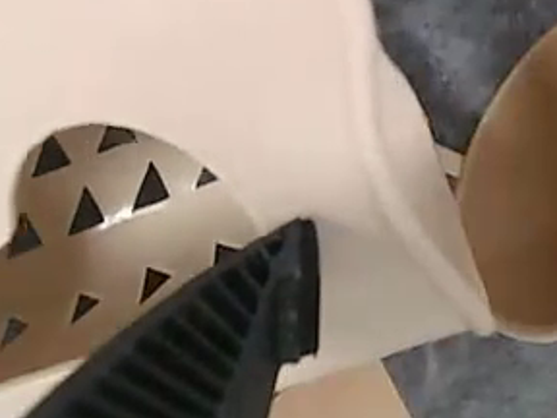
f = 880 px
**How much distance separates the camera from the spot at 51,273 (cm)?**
21.2 centimetres.

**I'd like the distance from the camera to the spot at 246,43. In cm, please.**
11.3 centimetres.

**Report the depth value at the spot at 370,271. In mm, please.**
136 millimetres.

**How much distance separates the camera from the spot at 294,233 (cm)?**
12.6 centimetres.

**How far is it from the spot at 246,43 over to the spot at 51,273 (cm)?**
11.6 centimetres.

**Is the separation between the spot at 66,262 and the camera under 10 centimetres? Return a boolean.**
False

